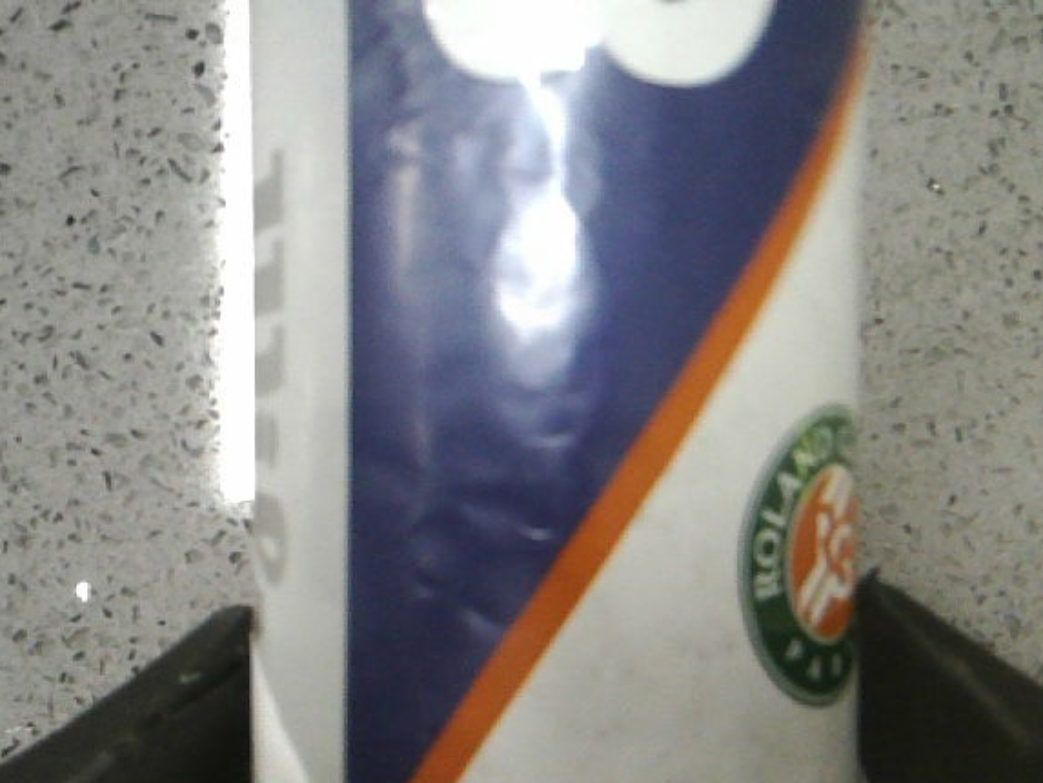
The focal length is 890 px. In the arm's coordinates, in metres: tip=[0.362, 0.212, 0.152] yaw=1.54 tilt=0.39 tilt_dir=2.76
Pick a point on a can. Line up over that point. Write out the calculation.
Can: pixel (556, 226)
Spot straight below the gripper: (558, 660)
Gap right in the picture ~ -0.005 m
Gap up in the picture ~ 0.048 m
Picture right, in the arm's axes = (cos(yaw), sin(yaw)) = (cos(1.54), sin(1.54)) = (0.031, 1.000)
Picture up, in the arm's axes = (-sin(yaw), cos(yaw)) = (-1.000, 0.031)
Move = gap right * picture right + gap up * picture up = -0.005 * (0.031, 1.000) + 0.048 * (-1.000, 0.031) = (-0.048, -0.004) m
Target = tip + move = (0.362, 0.212) + (-0.048, -0.004) = (0.314, 0.208) m
Distance to move = sqrt((-0.048)**2 + (-0.004)**2) = 0.048 m
Lined up before the move (within 0.02 m)? 0.048 >= 0.02, so no
